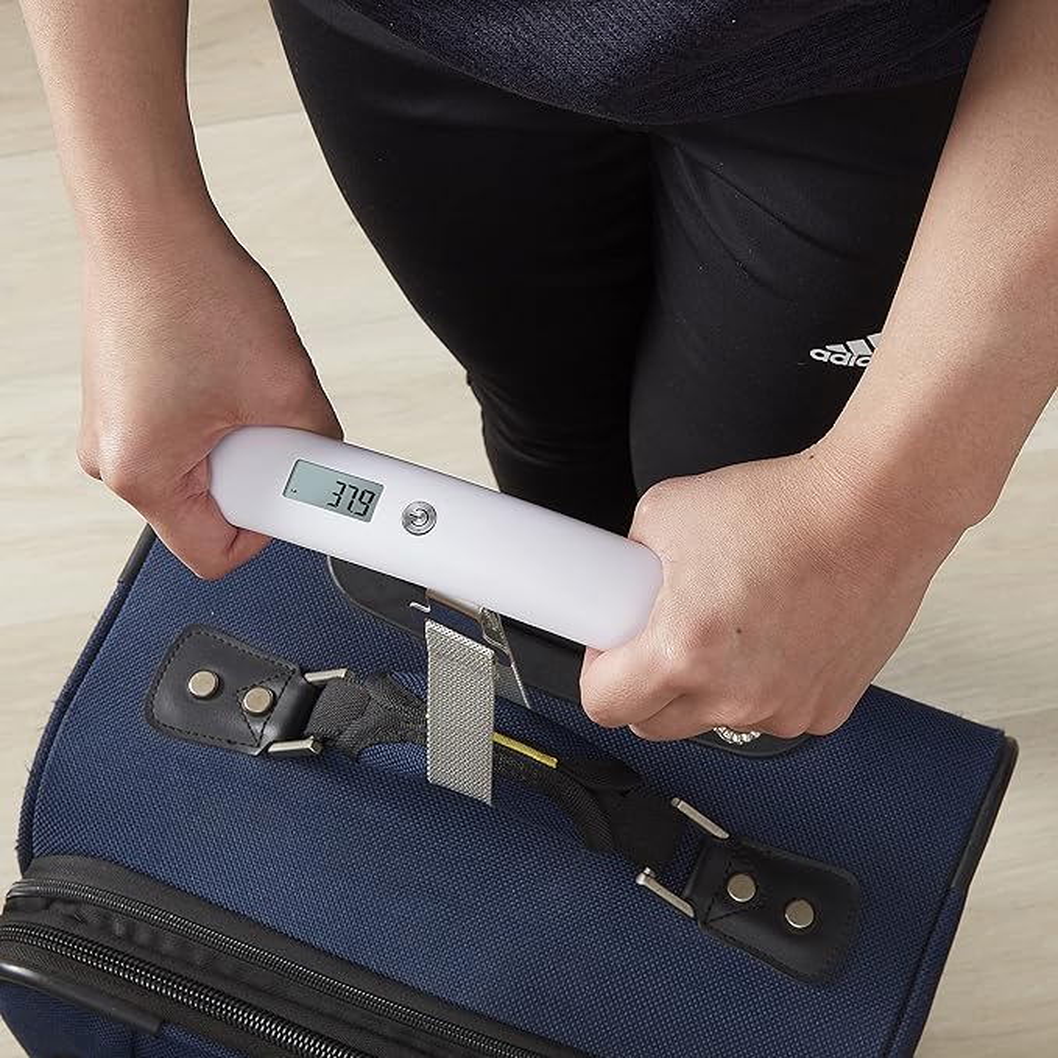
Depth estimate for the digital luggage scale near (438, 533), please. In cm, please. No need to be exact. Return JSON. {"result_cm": 65}
